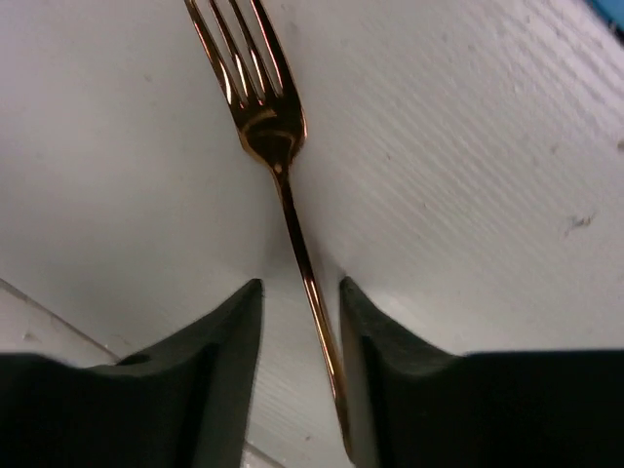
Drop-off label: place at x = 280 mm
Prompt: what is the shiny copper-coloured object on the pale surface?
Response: It's a fork.

Prompt: does the copper fork at (265, 121) sit further than 0.07 m away from the lens
Response: yes

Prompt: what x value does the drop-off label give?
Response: The label gives x as 280 mm.

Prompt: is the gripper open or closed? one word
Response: Open

Prompt: Is pixel (147, 53) at less than 0.2 m from the camera?
Response: yes

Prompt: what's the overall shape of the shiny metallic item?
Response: It's long and slender, widening into prongs at one end.

Prompt: Tell me how far into the scene pixel (223, 432) sits, measured from the camera. Give it in meters. No need to be exact.
Response: 0.09 m

Prompt: If I'm looking through this camera, how far away is pixel (169, 177) in meters? No need to be exact.
Response: 0.14 m

